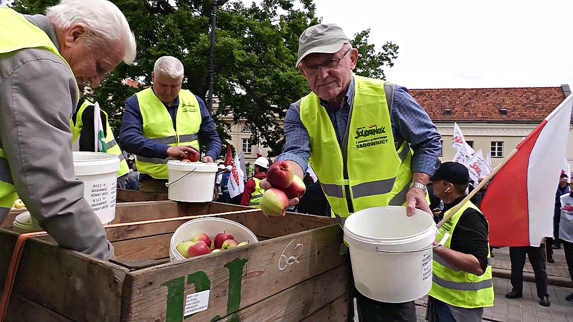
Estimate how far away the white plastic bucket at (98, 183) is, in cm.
202.9
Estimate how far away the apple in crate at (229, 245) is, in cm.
216.6
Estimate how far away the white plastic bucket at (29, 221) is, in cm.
176.3
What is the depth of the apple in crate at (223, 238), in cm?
229.1
